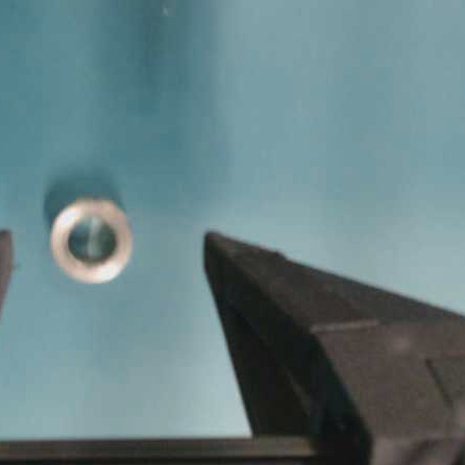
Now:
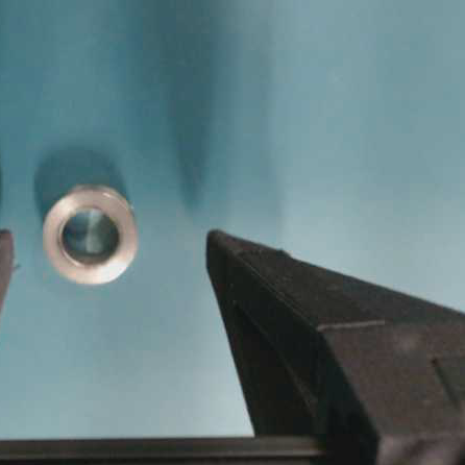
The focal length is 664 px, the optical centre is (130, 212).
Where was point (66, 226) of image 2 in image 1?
[71, 233]
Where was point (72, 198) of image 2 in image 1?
[75, 210]
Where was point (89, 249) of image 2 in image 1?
[90, 252]
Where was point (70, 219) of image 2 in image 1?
[74, 227]
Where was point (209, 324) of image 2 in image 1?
[199, 321]
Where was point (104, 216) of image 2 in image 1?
[104, 224]
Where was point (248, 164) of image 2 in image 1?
[232, 174]
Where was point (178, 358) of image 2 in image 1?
[172, 352]
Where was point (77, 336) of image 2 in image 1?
[80, 332]
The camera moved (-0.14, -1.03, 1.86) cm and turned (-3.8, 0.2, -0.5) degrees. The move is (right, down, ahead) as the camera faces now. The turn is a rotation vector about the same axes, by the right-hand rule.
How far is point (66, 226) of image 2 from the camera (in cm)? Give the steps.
Same point in image 1: (71, 233)
Lens distortion: small
Without the rotation = (71, 233) rotated by (3.8, -0.2, 0.5) degrees = (69, 188)
Disparity in y = 188 - 226 = -38 px
Pixels from centre = 188 - 212 = -24 px
Depth = (focal length · move down - pixels from centre · move ahead) / disparity = (664 · (-1.03) - (-24) · 1.86) / (-38) = (-683.92 - (-44.64)) / (-38) = -639.28 / (-38) = 16.8 cm
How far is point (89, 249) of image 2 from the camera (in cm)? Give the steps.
Same point in image 1: (90, 252)
Lens distortion: small
Without the rotation = (90, 252) rotated by (3.8, -0.2, 0.5) degrees = (88, 208)
Disparity in y = 208 - 249 = -41 px
Pixels from centre = 208 - 212 = -4 px
Depth = (focal length · move down - pixels from centre · move ahead) / disparity = (664 · (-1.03) - (-4) · 1.86) / (-41) = (-683.92 - (-7.44)) / (-41) = -676.48 / (-41) = 16.5 cm
